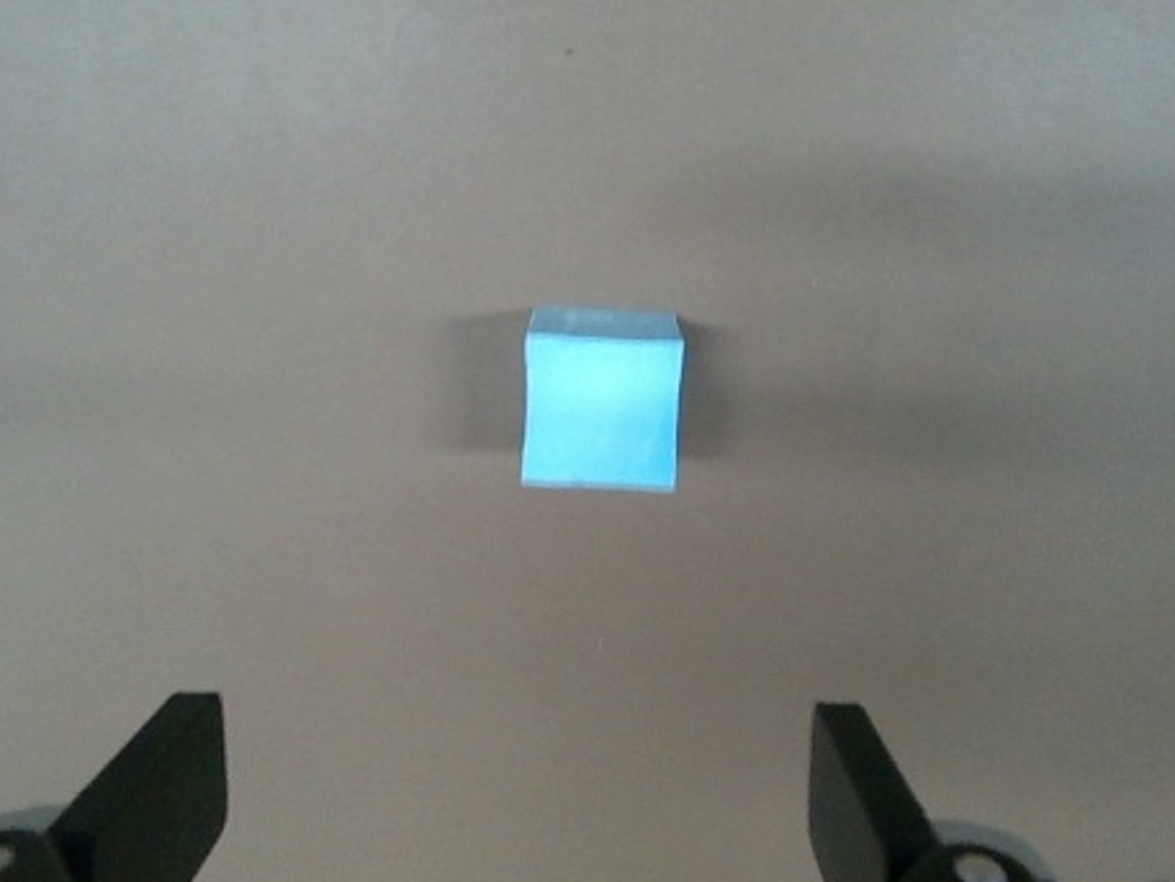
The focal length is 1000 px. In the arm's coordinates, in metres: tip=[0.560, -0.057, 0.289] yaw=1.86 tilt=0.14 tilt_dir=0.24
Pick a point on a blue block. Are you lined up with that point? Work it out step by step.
Blue block: pixel (605, 369)
Spot straight below the gripper: (558, 411)
Gap right in the picture ~ 0.017 m
Gap up in the picture ~ 0.017 m
Picture right, in the arm's axes = (cos(yaw), sin(yaw)) = (cos(1.86), sin(1.86)) = (-0.285, 0.958)
Picture up, in the arm's axes = (-sin(yaw), cos(yaw)) = (-0.958, -0.285)
Move = gap right * picture right + gap up * picture up = 0.017 * (-0.285, 0.958) + 0.017 * (-0.958, -0.285) = (-0.021, 0.011) m
New position = tip + move = (0.560, -0.057) + (-0.021, 0.011) = (0.539, -0.046) m
Distance to move = sqrt((-0.021)**2 + 0.011**2) = 0.024 m
Lined up (within 0.02 m)? 0.024 >= 0.02, so no
